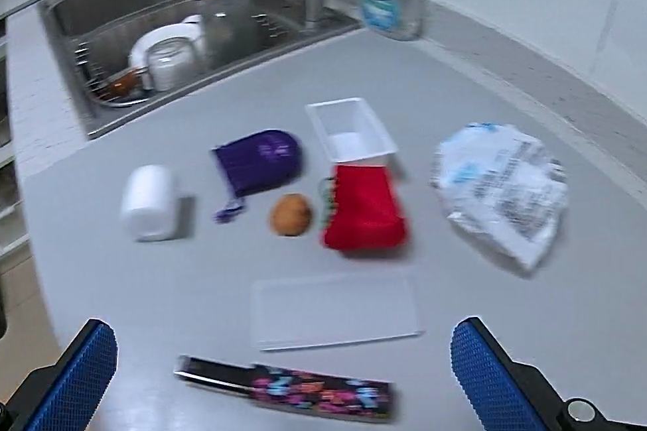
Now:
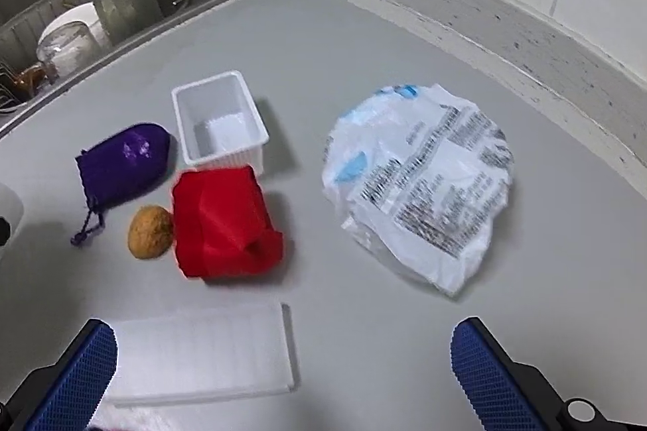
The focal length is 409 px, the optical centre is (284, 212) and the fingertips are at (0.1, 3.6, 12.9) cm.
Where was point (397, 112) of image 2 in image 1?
[486, 140]
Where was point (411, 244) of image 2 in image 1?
[504, 229]
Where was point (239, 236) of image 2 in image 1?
[390, 213]
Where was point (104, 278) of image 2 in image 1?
[252, 249]
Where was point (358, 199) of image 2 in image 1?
[467, 196]
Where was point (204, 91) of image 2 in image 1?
[333, 109]
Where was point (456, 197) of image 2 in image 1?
[532, 198]
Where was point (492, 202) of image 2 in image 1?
[556, 204]
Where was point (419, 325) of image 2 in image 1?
[502, 293]
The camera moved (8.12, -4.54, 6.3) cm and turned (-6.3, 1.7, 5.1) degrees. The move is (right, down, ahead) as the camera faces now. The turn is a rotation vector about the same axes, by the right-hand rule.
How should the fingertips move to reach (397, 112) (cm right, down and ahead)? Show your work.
Same point in image 1: (486, 140)
Lens distortion: too large to triangulate
Depth ~ 23.2 cm
Right of the camera ~ 6.7 cm
Down from the camera ~ -6.0 cm
Offset = (right, down, depth) - fingertips = (6.7, -6.0, 23.2) - (0.1, 3.6, 12.9) = (6.6, -9.6, 10.3) cm
Between the fingers? no
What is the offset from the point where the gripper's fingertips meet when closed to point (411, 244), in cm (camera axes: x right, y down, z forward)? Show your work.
Same point in image 1: (504, 229)
Lens distortion: significant, but it mostly cancels in the depth
Corrected for the turn = (504, 229) rotated by (6.3, -1.7, -5.1) degrees = (488, 165)
Shift in y = 165 - 244 = -79 px
Pixels from centre = 165 - 212 = -47 px
Depth = (focal length * move down - pixels from centre * move ahead) / shift = (409 * (-4.54) - (-47) * 6.3) / (-79) = (-1856.86 - (-296.1)) / (-79) = -1560.76 / (-79) = 19.8 cm
Right of the camera ~ 6.4 cm
Down from the camera ~ 1.6 cm
Offset = (right, down, depth) - fingertips = (6.4, 1.6, 19.8) - (0.1, 3.6, 12.9) = (6.3, -2.0, 6.9) cm
Between the fingers? no
